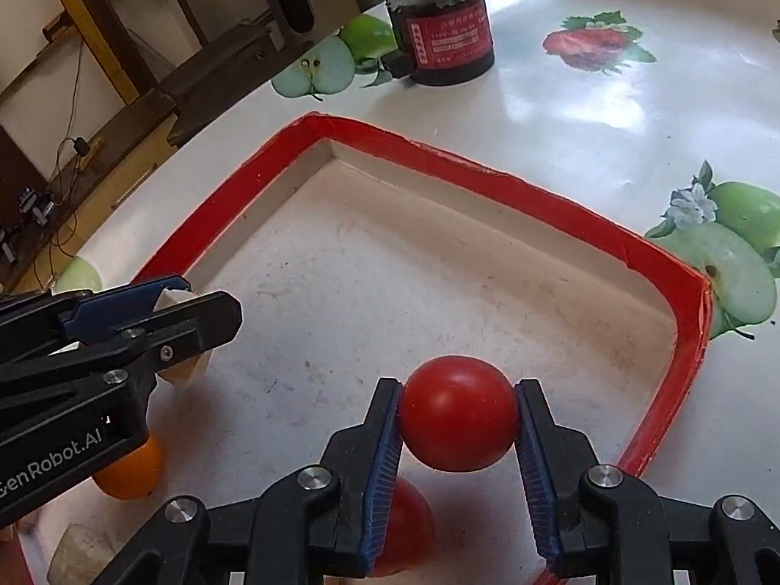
**Question:** Taking the red tomato near 457,407 as the reference, is the red-rimmed white tray near 367,252 closer or farther from the camera's point of view? Answer in JSON.
**Answer:** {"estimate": "farther"}

**Question:** To bring the red-rimmed white tray near 367,252 over to the red tomato near 457,407, does the robot need to move it down or up in the image? Answer in JSON.
**Answer:** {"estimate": "down"}

**Question:** Is the red tomato near 457,407 thinner than 6 cm in width? Answer in JSON.
**Answer:** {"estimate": true}

